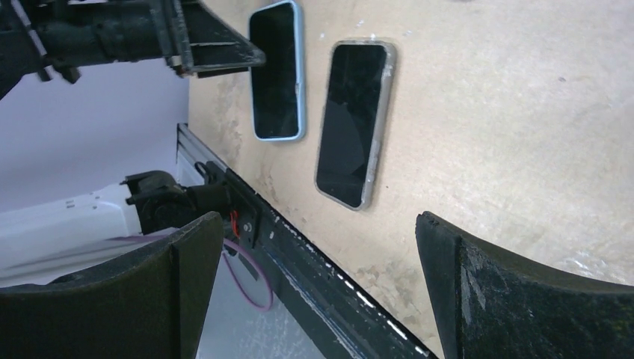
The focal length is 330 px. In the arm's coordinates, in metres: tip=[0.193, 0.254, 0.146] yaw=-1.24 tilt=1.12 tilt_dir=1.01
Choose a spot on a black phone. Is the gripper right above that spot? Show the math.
Black phone: at (364, 59)
Spot straight below the gripper: (469, 191)
Offset right in the image: about -0.092 m
Offset up in the image: about 0.107 m
Image right, in the arm's axes = (cos(yaw), sin(yaw)) = (cos(-1.24), sin(-1.24)) = (0.325, -0.946)
Image up, in the arm's axes = (-sin(yaw), cos(yaw)) = (0.946, 0.325)
Move = offset right * image right + offset up * image up = -0.092 * (0.325, -0.946) + 0.107 * (0.946, 0.325) = (0.071, 0.122) m
Goal = tip + move = (0.193, 0.254) + (0.071, 0.122) = (0.264, 0.376) m
Length of the move = sqrt(0.071^2 + 0.122^2) = 0.141 m
Lined up (within 0.02 m)? 0.141 >= 0.02, so no
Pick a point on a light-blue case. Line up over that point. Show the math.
Light-blue case: at (297, 26)
Spot straight below the gripper: (469, 191)
Offset right in the image: about -0.191 m
Offset up in the image: about 0.161 m
Image right, in the arm's axes = (cos(yaw), sin(yaw)) = (cos(-1.24), sin(-1.24)) = (0.325, -0.946)
Image up, in the arm's axes = (-sin(yaw), cos(yaw)) = (0.946, 0.325)
Move = offset right * image right + offset up * image up = -0.191 * (0.325, -0.946) + 0.161 * (0.946, 0.325) = (0.090, 0.233) m
Goal = tip + move = (0.193, 0.254) + (0.090, 0.233) = (0.283, 0.487) m
Length of the move = sqrt(0.090^2 + 0.233^2) = 0.250 m
Already lined up (within 0.02 m)? 0.250 >= 0.02, so no
